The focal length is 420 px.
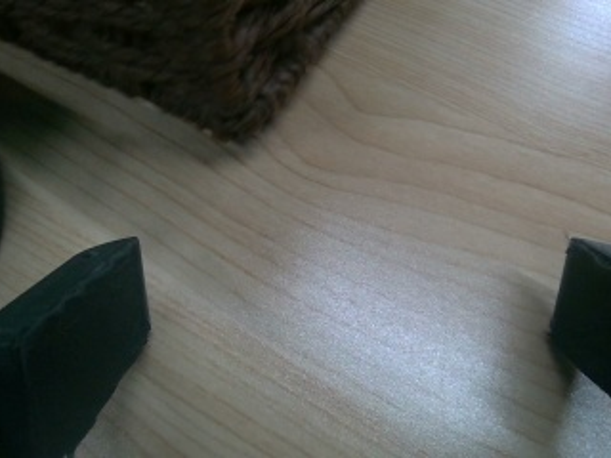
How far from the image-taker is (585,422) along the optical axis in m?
0.088

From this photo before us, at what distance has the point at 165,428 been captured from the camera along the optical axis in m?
0.090

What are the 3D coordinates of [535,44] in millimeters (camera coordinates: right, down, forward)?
(78, -62, 138)

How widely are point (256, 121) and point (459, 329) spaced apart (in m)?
0.078

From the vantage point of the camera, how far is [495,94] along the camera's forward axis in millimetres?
129

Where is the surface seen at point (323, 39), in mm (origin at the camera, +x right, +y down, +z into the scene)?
(6, -63, 137)

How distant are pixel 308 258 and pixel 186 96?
56mm

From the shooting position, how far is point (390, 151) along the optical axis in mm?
120

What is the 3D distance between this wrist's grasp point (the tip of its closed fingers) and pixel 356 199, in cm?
1.7

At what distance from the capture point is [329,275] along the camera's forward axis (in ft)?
0.343

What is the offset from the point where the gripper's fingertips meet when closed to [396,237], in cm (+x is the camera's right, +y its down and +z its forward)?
(1.3, -0.6, -0.4)

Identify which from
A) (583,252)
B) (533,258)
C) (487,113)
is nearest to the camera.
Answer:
(583,252)

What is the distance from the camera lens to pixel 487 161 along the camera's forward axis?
0.118m

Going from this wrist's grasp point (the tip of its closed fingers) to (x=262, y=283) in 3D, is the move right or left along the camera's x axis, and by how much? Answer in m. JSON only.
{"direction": "left", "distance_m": 0.021}

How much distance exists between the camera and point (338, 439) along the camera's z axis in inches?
3.48

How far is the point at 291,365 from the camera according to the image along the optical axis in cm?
9.5

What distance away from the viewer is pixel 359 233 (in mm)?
109

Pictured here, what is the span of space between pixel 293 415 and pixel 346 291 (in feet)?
0.102

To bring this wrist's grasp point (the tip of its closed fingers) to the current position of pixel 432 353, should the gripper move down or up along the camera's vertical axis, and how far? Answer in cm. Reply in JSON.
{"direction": "down", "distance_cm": 2.0}

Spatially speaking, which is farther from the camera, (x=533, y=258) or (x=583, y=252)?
(x=533, y=258)

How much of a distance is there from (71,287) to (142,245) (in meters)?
0.046

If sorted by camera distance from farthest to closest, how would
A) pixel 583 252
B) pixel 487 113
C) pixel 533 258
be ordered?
pixel 487 113, pixel 533 258, pixel 583 252

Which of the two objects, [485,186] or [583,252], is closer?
[583,252]

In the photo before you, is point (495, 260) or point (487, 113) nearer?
point (495, 260)

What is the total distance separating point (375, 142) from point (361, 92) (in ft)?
0.064

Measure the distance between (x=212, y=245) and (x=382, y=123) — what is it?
2.44 inches

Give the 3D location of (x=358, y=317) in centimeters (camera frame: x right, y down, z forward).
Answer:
(1.3, 2.1, 10.0)
